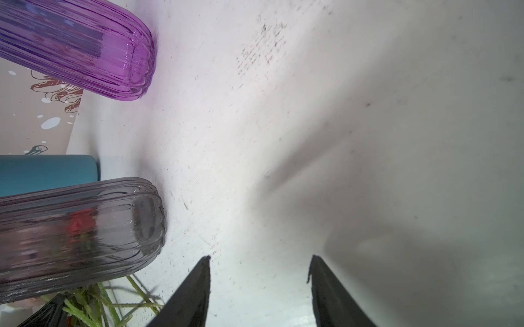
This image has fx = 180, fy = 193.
<question>For alignment with the purple vase, how should the TCP move sideways and vertically in the tool frame in centimeters? Leave out the unit. Positive means right and up.</question>
<answer>-18.7, +10.6</answer>
<question>how much further forward from fingertips to the purple vase
[centimeters] Leave out the unit.</question>
<answer>16.9</answer>
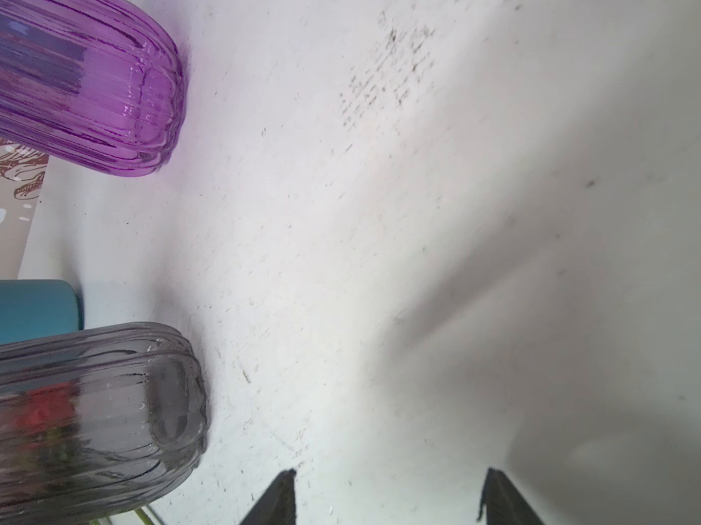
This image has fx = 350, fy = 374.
<question>For alignment with the purple vase, how should the TCP move sideways and vertically in the tool frame in centimeters? Leave out the unit. Count right and up as positive.</question>
<answer>-18.6, +10.5</answer>
<question>how much further forward from fingertips to the purple vase
[centimeters] Leave out the unit.</question>
<answer>16.6</answer>
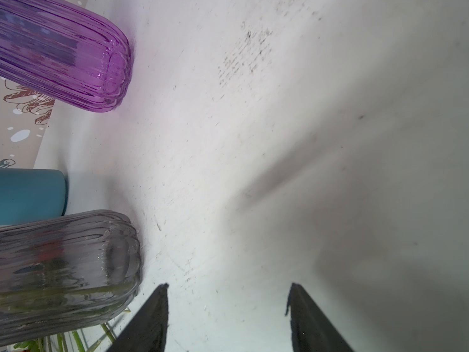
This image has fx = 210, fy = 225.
<question>For alignment with the purple vase at (31, 37), how should the TCP move sideways and vertically in the tool frame in centimeters? Leave out the unit. Use signs: + is right and up.</question>
<answer>-19.4, +10.5</answer>
<question>how much further forward from fingertips to the purple vase at (31, 37)
[centimeters] Leave out the unit.</question>
<answer>18.6</answer>
